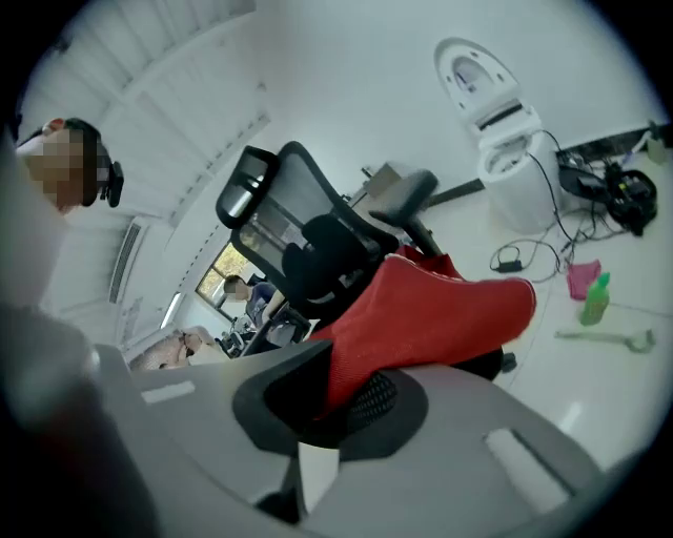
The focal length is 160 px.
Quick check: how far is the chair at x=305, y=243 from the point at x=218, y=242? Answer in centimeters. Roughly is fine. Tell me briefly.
Approximately 402 centimeters.
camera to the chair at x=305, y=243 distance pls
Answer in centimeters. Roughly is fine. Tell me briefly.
Somewhere near 56 centimeters.
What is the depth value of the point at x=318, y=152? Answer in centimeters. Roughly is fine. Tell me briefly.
I'd say 216 centimeters.
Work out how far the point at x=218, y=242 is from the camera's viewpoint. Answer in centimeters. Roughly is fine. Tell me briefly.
Estimated at 337 centimeters.
